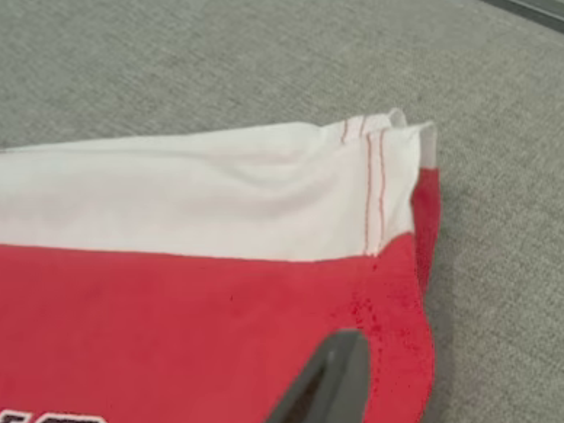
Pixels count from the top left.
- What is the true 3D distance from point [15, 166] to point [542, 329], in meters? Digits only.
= 0.143
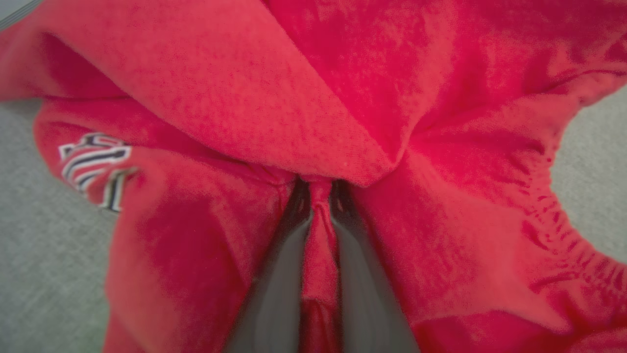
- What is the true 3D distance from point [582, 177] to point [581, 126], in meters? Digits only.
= 0.028
